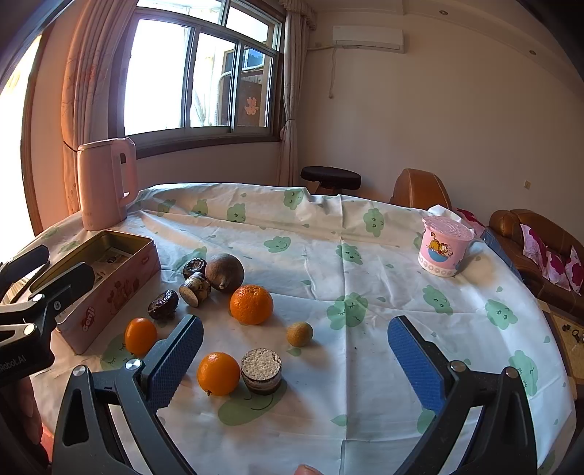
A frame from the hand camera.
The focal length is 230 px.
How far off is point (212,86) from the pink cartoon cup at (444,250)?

Approximately 1925 millimeters

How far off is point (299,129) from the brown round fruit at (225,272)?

Approximately 2588 millimeters

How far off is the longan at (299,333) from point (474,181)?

Approximately 2618 millimeters

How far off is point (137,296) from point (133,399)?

Approximately 257 millimeters

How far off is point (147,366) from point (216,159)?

Approximately 1792 millimeters

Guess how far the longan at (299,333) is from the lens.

Approximately 205 millimeters

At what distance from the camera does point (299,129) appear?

Approximately 2378 millimeters

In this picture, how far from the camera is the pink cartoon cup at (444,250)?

Approximately 317 millimeters

